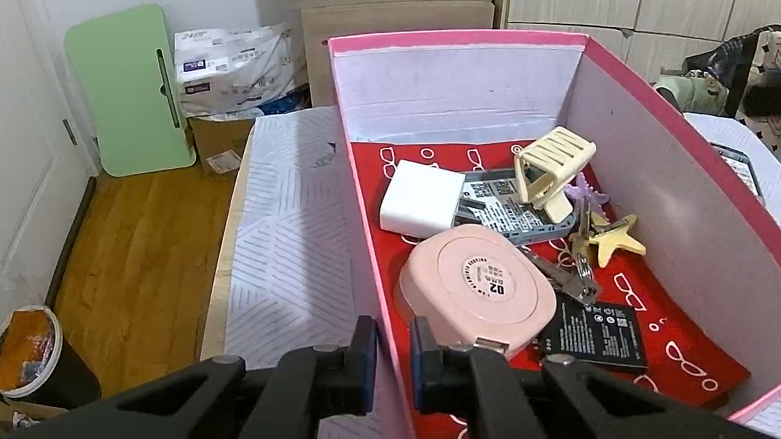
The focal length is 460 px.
<question>Estimate how far from the lens the pink box is. A rough figure will do.</question>
<answer>The estimated depth of the pink box from the camera is 23 cm.</answer>
<question>Judging by the image, how wide do you think the white charger block is? A rough figure will do.</question>
<answer>The span of the white charger block from edge to edge is 4 cm.</answer>
<question>Check which of the white patterned cover and the red patterned liner is farther from the camera.</question>
<answer>Looking at the white patterned cover and the red patterned liner, the one further back is the white patterned cover.</answer>
